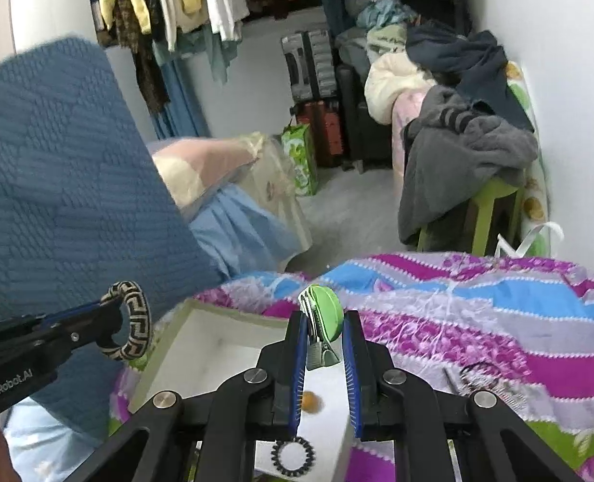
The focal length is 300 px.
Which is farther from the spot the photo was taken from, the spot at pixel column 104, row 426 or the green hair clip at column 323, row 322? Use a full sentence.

Between the spot at pixel column 104, row 426 and the green hair clip at column 323, row 322, the one lying at greater depth is the spot at pixel column 104, row 426.

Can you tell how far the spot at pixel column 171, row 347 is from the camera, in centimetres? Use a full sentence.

The estimated depth of the spot at pixel column 171, row 347 from the camera is 35.1 centimetres.

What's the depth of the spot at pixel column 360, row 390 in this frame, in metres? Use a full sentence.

Looking through the camera, the spot at pixel column 360, row 390 is about 0.073 metres away.

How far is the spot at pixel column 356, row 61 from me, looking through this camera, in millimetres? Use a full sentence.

From the lens, the spot at pixel column 356, row 61 is about 1269 millimetres away.

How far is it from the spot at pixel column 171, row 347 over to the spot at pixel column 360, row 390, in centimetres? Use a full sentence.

Taking depth into account, the spot at pixel column 171, row 347 and the spot at pixel column 360, row 390 are 34.9 centimetres apart.

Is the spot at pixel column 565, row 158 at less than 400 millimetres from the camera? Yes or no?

No.

